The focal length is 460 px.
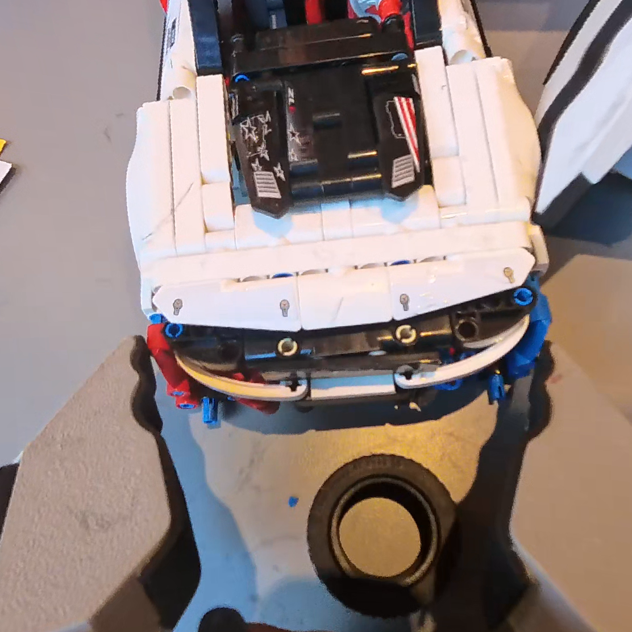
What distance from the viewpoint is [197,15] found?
14.9 centimetres

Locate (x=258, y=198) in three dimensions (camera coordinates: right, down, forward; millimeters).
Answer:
(-14, -28, 124)

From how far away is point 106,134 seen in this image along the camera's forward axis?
21.7cm

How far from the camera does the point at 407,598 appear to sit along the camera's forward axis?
0.361 feet

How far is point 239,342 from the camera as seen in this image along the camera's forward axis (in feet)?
0.41

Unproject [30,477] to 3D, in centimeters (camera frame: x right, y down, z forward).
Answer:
(-5.0, 2.9, 8.1)

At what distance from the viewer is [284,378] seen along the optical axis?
0.420 ft

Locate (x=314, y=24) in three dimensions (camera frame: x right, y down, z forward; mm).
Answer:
(0, -81, 144)

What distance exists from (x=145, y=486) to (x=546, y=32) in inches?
9.67

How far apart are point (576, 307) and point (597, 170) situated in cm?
5.6

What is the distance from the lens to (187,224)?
130 millimetres

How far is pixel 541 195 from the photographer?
0.418ft

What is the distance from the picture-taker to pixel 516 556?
0.06m

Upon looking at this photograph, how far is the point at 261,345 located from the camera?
0.12 meters
